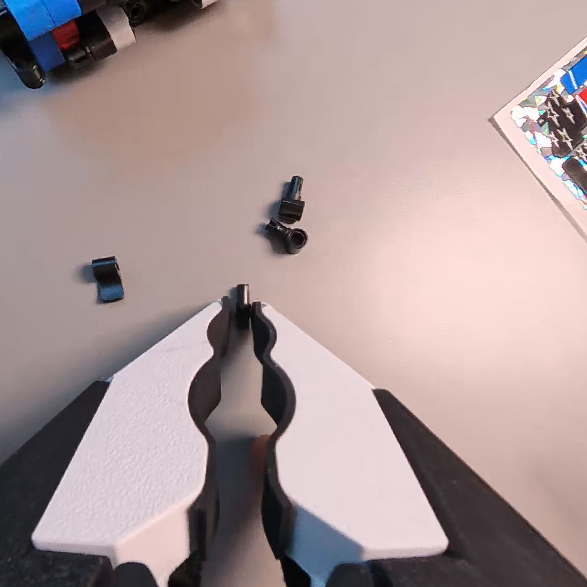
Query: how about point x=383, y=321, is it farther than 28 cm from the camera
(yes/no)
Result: no
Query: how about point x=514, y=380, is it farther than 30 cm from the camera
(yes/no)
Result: no
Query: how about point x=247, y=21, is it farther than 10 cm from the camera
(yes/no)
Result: yes
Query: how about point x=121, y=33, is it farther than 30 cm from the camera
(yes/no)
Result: no
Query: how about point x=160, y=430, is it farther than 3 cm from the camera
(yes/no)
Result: yes
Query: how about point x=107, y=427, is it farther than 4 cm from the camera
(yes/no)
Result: yes
